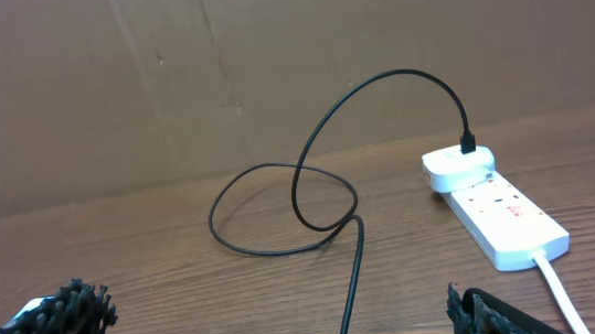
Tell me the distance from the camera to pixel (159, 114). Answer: 629 mm.
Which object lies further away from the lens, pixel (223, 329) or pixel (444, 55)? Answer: Pixel (444, 55).
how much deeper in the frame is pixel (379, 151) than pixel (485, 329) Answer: 501 mm.
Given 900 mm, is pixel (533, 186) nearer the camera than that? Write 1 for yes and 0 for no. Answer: 1
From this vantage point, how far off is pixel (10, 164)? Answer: 712 mm.
